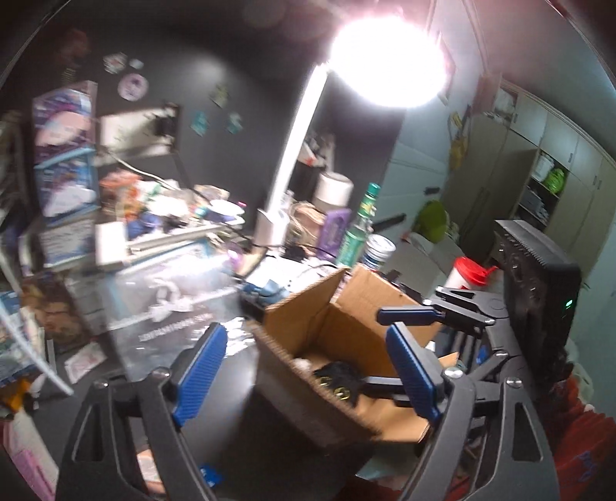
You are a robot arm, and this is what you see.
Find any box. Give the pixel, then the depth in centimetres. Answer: <339, 331>, 34.9 centimetres
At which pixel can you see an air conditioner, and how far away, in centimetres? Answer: not found
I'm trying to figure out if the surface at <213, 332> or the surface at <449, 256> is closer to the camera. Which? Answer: the surface at <213, 332>
